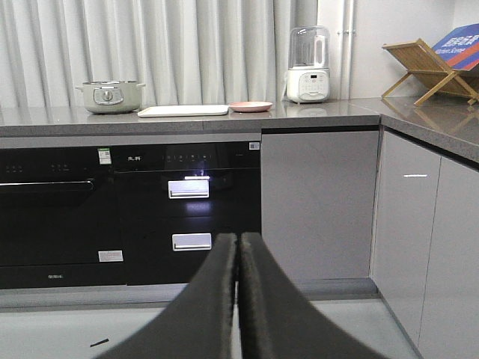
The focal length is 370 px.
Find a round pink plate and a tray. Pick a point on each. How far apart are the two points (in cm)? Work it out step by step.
Round pink plate: at (250, 106), depth ≈ 159.4 cm
Tray: at (183, 111), depth ≈ 165.4 cm
Offset across the image ≈ 29.7 cm
Depth offset = 165.4 - 159.4 = 6.0 cm
Straight-line distance = sqrt(offset across the image^2 + depth offset^2) = sqrt(29.7^2 + 6.0^2) = 30.3 cm
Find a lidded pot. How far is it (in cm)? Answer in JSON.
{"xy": [109, 95], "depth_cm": 160.7}
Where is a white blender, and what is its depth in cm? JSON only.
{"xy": [308, 66], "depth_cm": 184.2}
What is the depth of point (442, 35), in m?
1.954
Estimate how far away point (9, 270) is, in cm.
159.2
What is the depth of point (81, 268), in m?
1.539
